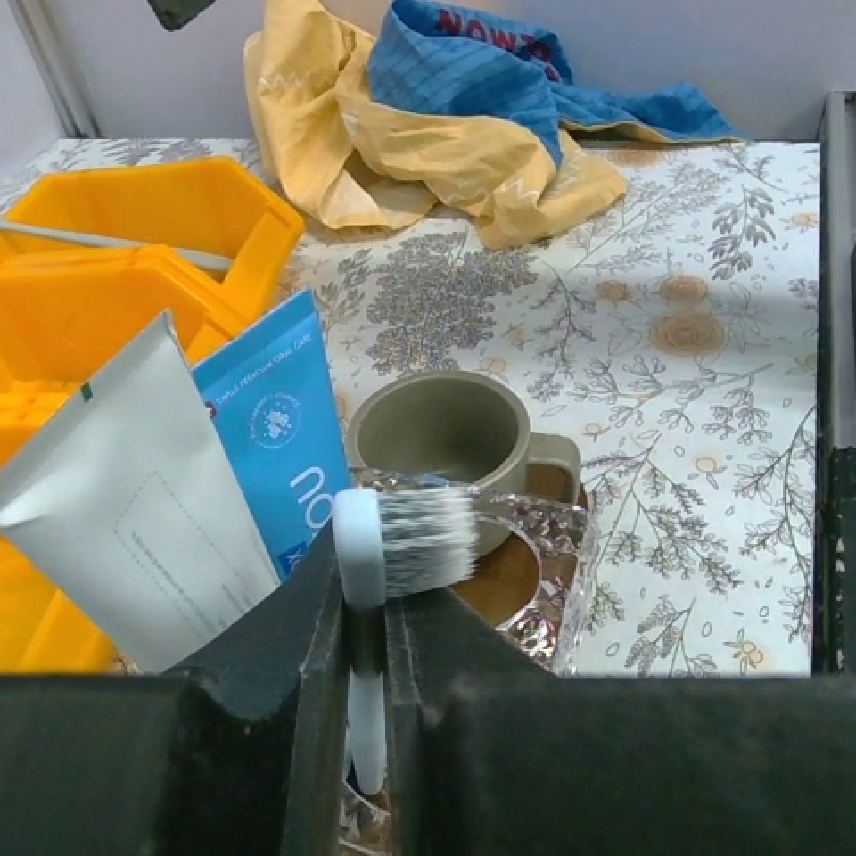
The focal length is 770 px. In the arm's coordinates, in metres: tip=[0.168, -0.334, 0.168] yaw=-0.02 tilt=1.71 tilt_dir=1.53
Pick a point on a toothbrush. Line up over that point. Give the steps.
Toothbrush: pixel (407, 541)
Where the gripper would land: (452, 841)
Gap right in the image ≈ 0.012 m (as if seen from straight overhead; perspective puts the point's pixel left of the landing spot)
Gap up in the image ≈ -0.032 m (as if seen from straight overhead; perspective puts the point's pixel above the landing spot)
Image right, in the arm's axes = (cos(yaw), sin(yaw)) = (cos(-0.02), sin(-0.02)) = (1.000, -0.020)
Image up, in the arm's axes = (-sin(yaw), cos(yaw)) = (0.020, 1.000)
Move = gap right × image right + gap up × image up = 0.012 × (1.000, -0.020) + (-0.032) × (0.020, 1.000) = (0.011, -0.032) m
Goal = tip + move = (0.168, -0.334) + (0.011, -0.032) = (0.179, -0.366) m
Distance to move = √(0.011² + (-0.032)²) = 0.034 m
Already lined up (within 0.02 m)? 0.034 ≥ 0.02, so no
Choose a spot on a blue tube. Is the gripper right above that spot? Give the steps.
Blue tube: pixel (273, 436)
Where the gripper would land: (452, 841)
Gap right in the image ≈ -0.024 m
Gap up in the image ≈ 0.036 m
Image right, in the arm's axes = (cos(yaw), sin(yaw)) = (cos(-0.02), sin(-0.02)) = (1.000, -0.020)
Image up, in the arm's axes = (-sin(yaw), cos(yaw)) = (0.020, 1.000)
Move = gap right × image right + gap up × image up = -0.024 × (1.000, -0.020) + 0.036 × (0.020, 1.000) = (-0.023, 0.036) m
Goal = tip + move = (0.168, -0.334) + (-0.023, 0.036) = (0.145, -0.298) m
Distance to move = √((-0.023)² + 0.036²) = 0.043 m
Lined up (within 0.02 m)? 0.043 ≥ 0.02, so no
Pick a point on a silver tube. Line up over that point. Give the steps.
Silver tube: pixel (129, 491)
Where the gripper would land: (452, 841)
Gap right in the image ≈ -0.040 m
Gap up in the image ≈ -0.003 m
Image right, in the arm's axes = (cos(yaw), sin(yaw)) = (cos(-0.02), sin(-0.02)) = (1.000, -0.020)
Image up, in the arm's axes = (-sin(yaw), cos(yaw)) = (0.020, 1.000)
Move = gap right × image right + gap up × image up = -0.040 × (1.000, -0.020) + (-0.003) × (0.020, 1.000) = (-0.040, -0.002) m
Goal = tip + move = (0.168, -0.334) + (-0.040, -0.002) = (0.128, -0.336) m
Distance to move = √((-0.040)² + (-0.002)²) = 0.040 m
Already lined up (within 0.02 m)? 0.040 ≥ 0.02, so no
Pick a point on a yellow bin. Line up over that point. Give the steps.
Yellow bin: pixel (220, 189)
Where the gripper would land: (452, 841)
Gap right in the image ≈ -0.119 m
Gap up in the image ≈ 0.381 m
Image right, in the arm's axes = (cos(yaw), sin(yaw)) = (cos(-0.02), sin(-0.02)) = (1.000, -0.020)
Image up, in the arm's axes = (-sin(yaw), cos(yaw)) = (0.020, 1.000)
Move = gap right × image right + gap up × image up = -0.119 × (1.000, -0.020) + 0.381 × (0.020, 1.000) = (-0.111, 0.383) m
Goal = tip + move = (0.168, -0.334) + (-0.111, 0.383) = (0.057, 0.049) m
Distance to move = √((-0.111)² + 0.383²) = 0.399 m
Already lined up (within 0.02 m)? 0.399 ≥ 0.02, so no
